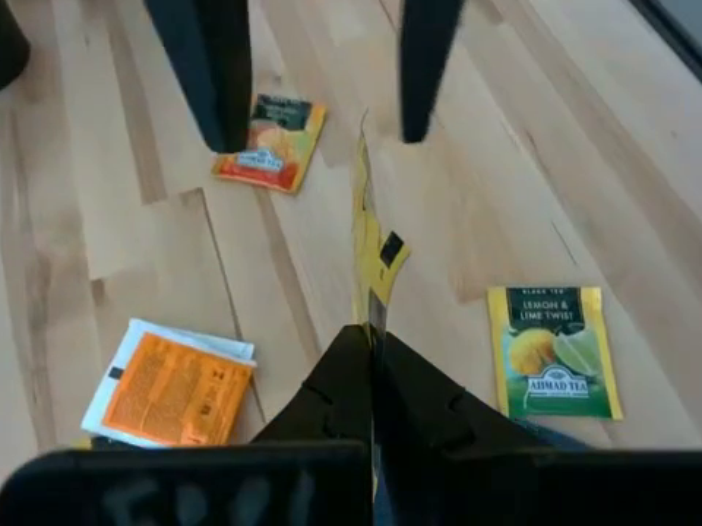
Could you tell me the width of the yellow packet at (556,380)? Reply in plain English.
6.3 cm, roughly.
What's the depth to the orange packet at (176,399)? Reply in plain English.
Roughly 26.6 cm from the viewpoint.
